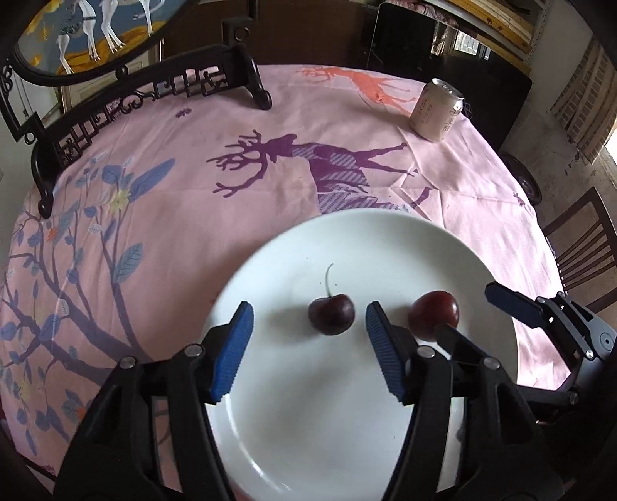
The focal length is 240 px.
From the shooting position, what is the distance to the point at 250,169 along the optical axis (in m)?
0.22

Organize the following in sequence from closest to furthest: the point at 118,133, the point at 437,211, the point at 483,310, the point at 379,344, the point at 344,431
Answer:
the point at 379,344
the point at 344,431
the point at 483,310
the point at 437,211
the point at 118,133

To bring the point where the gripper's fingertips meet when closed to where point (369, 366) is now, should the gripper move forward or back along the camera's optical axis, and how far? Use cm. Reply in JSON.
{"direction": "forward", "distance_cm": 2.1}

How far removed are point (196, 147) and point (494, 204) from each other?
0.39m

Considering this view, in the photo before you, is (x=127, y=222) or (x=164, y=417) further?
(x=127, y=222)

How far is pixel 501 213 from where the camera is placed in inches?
9.59

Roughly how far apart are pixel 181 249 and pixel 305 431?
0.17 meters

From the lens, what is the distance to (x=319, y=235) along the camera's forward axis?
17.0 centimetres

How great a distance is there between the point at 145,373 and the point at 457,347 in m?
0.15

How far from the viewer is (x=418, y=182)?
24.4 cm

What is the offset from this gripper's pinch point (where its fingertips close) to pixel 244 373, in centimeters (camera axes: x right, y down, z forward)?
(-4.2, 5.0, 0.4)

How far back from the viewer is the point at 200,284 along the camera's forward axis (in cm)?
16.6

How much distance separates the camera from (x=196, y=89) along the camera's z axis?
0.27 metres

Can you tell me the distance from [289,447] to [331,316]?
0.328ft

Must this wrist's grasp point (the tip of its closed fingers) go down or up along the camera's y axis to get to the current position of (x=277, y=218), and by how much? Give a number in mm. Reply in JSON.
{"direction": "up", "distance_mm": 57}

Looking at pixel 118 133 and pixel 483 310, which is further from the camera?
pixel 118 133

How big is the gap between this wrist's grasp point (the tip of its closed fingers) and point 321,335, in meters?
0.04

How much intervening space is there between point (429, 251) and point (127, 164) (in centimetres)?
34.4

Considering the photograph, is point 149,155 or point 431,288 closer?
point 431,288

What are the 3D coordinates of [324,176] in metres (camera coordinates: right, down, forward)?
(0.016, -0.068, 0.230)

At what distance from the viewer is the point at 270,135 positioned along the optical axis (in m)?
0.26

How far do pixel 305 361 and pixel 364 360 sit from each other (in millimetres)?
42

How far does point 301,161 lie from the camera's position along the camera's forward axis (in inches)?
9.33

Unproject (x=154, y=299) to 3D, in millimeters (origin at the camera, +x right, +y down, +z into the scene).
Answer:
(-123, 44, 157)

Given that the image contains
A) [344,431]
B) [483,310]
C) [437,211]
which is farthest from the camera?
[437,211]

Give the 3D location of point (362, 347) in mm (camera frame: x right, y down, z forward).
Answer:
(39, 74, 157)

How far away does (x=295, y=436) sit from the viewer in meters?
0.12
